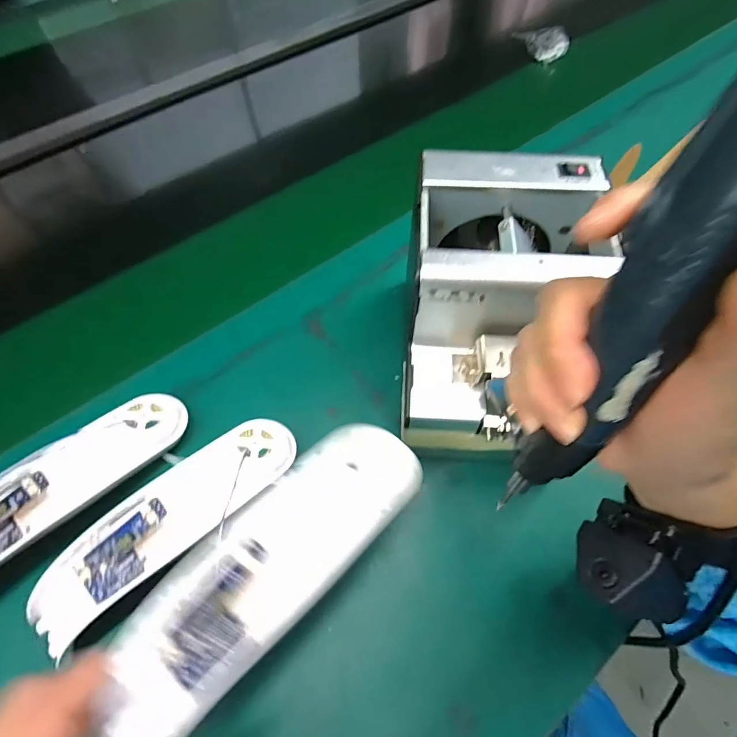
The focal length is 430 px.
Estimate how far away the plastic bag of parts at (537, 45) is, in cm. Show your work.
Endpoints: (514, 38), (563, 28)
True span: about 7.5 cm
Apparent span = sqrt((563 - 514)^2 + (38 - 28)^2) = 50 px
Distance from the camera = focal length * true span / apparent span = 430 * 7.5 / 50 = 64.5 cm
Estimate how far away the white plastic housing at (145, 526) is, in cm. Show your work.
Endpoints: (34, 628), (280, 422)
True span: about 21.6 cm
Apparent span = sqrt((280 - 34)^2 + (628 - 422)^2) = 321 px
Distance from the camera = focal length * true span / apparent span = 430 * 21.6 / 321 = 28.9 cm
